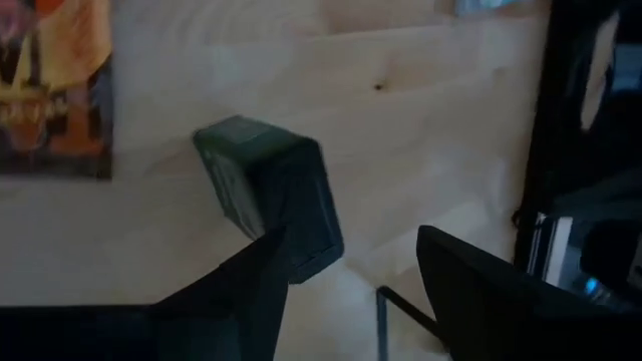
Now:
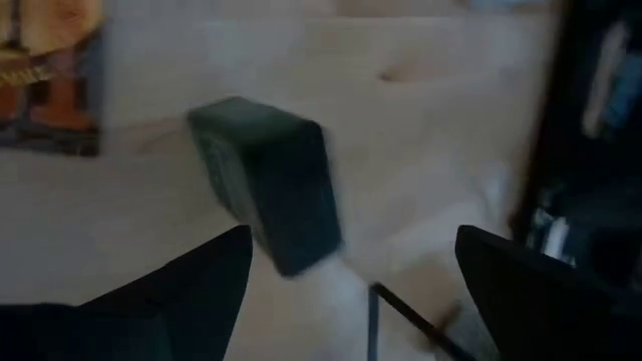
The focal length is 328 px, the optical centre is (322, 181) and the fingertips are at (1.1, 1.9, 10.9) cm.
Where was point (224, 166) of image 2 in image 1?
[229, 183]
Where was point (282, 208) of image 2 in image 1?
[285, 220]
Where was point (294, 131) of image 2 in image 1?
[291, 148]
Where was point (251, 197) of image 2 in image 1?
[256, 209]
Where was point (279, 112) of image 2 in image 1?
[276, 130]
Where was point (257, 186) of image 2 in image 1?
[261, 199]
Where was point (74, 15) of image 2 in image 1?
[87, 52]
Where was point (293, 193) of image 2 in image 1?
[294, 205]
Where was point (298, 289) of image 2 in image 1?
[308, 293]
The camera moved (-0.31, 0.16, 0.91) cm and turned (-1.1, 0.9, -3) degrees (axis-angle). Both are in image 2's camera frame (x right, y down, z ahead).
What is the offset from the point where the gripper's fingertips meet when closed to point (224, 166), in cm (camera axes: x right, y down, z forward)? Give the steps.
Match in image 1: (229, 183)
Lens distortion: small
With the camera's turn undone = (229, 183) rotated by (1.1, -0.9, 3) degrees = (224, 172)
Shift in y = 172 - 166 = 6 px, too small to triangulate
Depth ≈ 13.9 cm
Right of the camera = (x - centre x) * depth / focal length = (224 - 322) * 13.9 / 328 = -4.2 cm
Down from the camera = (y - centre y) * depth / focal length = (166 - 181) * 13.9 / 328 = -0.6 cm
From the fingertips = (right, down, depth) - fingertips = (-4.2, -0.6, 13.9) - (1.1, 1.9, 10.9) = (-5.3, -2.5, 3.0) cm
Would the fingertips close on that exact spot? no
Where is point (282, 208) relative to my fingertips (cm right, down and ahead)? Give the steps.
Match in image 1: (285, 220)
Lens distortion: small
With the camera's turn undone = (285, 220) rotated by (1.1, -0.9, 3) degrees = (278, 212)
Shift in x = 278 - 282 = -4 px, too small to triangulate
Depth ≈ 11.9 cm
Right of the camera = (x - centre x) * depth / focal length = (282 - 322) * 11.9 / 328 = -1.5 cm
Down from the camera = (y - centre y) * depth / focal length = (208 - 181) * 11.9 / 328 = 1.0 cm
From the fingertips = (right, down, depth) - fingertips = (-1.5, 1.0, 11.9) - (1.1, 1.9, 10.9) = (-2.6, -0.9, 1.0) cm
Would the fingertips close on that exact spot? maybe
